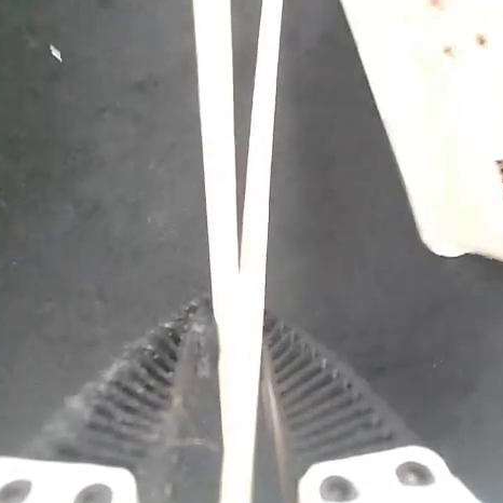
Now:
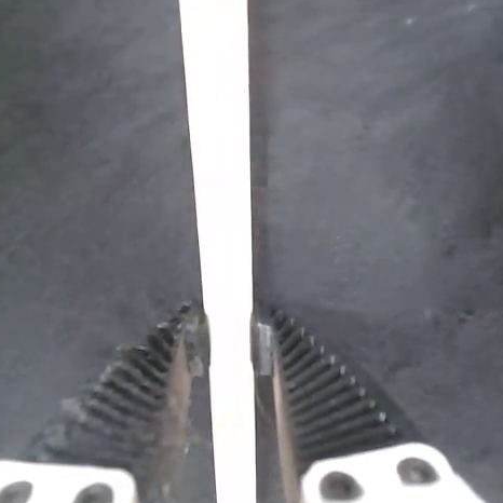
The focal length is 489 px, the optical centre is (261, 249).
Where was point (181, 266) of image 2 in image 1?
[121, 273]
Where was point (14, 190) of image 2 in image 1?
[15, 229]
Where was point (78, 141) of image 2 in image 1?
[59, 197]
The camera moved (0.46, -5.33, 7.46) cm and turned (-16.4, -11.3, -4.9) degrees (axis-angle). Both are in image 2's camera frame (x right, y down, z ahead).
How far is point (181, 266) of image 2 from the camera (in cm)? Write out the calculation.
Match in image 1: (121, 273)
Lens distortion: small
Without the rotation = (121, 273) rotated by (16.4, 11.3, 4.9) degrees = (223, 124)
Parallax in y = 124 - 266 = -142 px
Pixels from centre = 124 - 249 = -125 px
Depth = (focal length · move down - pixels from centre · move ahead) / parallax = (489 · (-5.33) - (-125) · 7.46) / (-142) = (-2606.37 - (-932.5)) / (-142) = -1673.87 / (-142) = 11.8 cm
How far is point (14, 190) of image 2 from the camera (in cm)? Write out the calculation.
Match in image 1: (15, 229)
Lens distortion: small
Without the rotation = (15, 229) rotated by (16.4, 11.3, 4.9) degrees = (125, 73)
Parallax in y = 73 - 190 = -117 px
Pixels from centre = 73 - 249 = -176 px
Depth = (focal length · move down - pixels from centre · move ahead) / parallax = (489 · (-5.33) - (-176) · 7.46) / (-117) = (-2606.37 - (-1312.96)) / (-117) = -1293.41 / (-117) = 11.1 cm
